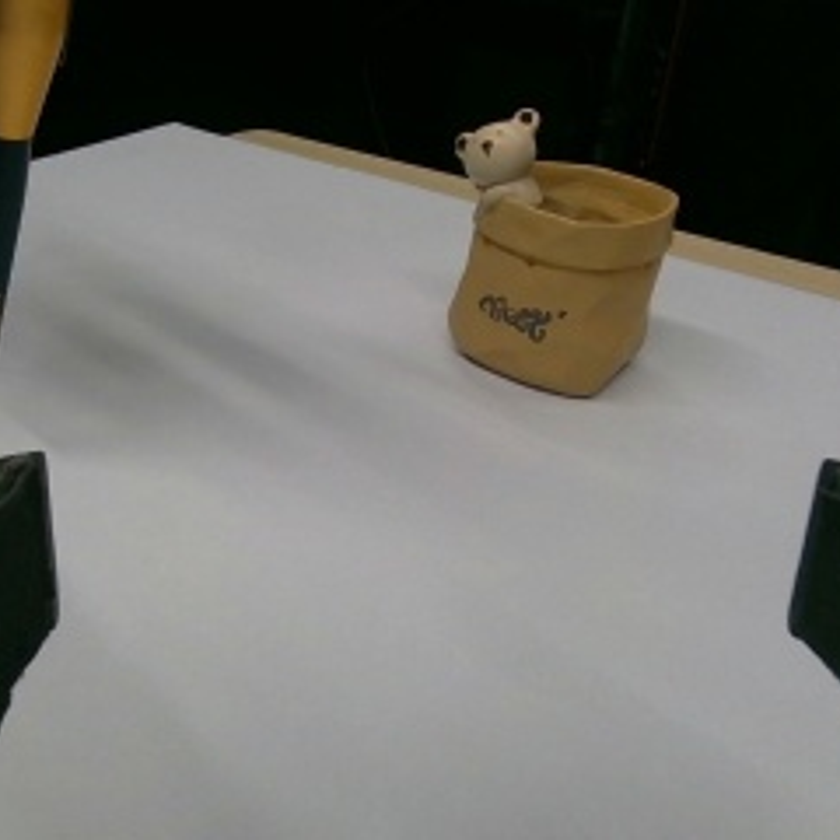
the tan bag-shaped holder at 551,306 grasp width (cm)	7
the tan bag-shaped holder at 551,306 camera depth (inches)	12
